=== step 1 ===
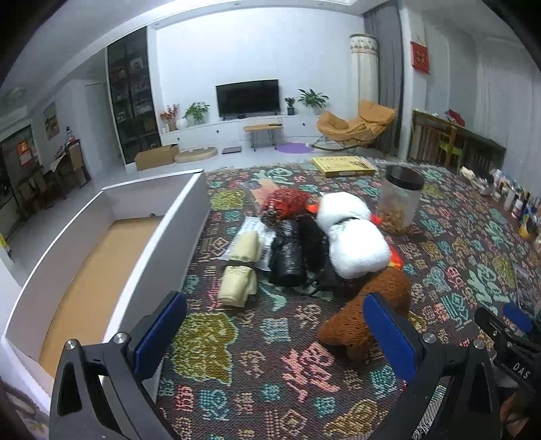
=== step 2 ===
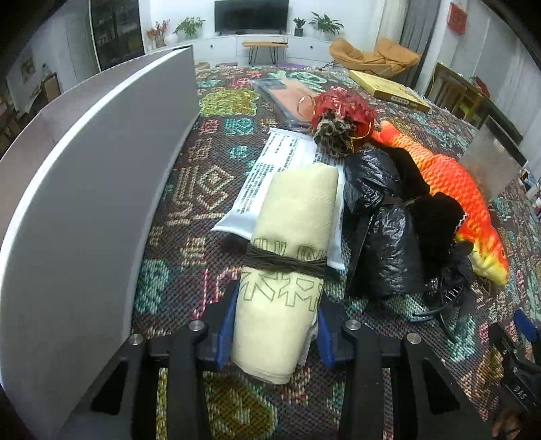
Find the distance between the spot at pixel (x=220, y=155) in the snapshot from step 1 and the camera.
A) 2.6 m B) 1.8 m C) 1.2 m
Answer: A
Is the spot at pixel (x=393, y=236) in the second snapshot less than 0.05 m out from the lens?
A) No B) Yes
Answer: A
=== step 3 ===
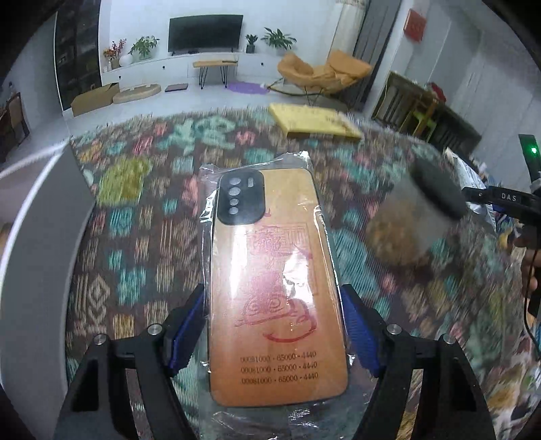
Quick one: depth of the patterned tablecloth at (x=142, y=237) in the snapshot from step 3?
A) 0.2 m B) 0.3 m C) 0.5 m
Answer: A
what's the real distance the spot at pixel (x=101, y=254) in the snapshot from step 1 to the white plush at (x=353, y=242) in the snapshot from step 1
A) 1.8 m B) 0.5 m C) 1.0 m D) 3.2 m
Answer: B
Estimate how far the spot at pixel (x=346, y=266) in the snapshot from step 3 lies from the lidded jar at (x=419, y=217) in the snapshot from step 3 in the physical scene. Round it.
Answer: 0.1 m
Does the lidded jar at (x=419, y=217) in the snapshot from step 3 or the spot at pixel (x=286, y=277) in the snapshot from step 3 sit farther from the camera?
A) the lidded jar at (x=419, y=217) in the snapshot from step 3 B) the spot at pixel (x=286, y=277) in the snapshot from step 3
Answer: A
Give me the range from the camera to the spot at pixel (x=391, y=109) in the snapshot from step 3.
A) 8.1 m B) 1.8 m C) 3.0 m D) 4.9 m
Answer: B
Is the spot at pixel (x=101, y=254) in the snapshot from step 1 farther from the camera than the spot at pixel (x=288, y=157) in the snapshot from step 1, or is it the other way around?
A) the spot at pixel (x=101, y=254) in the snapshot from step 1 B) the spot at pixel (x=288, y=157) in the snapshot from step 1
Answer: B
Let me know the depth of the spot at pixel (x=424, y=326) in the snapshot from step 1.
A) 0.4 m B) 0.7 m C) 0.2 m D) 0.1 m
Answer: C
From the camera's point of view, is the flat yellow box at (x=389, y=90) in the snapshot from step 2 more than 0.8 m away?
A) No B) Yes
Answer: A
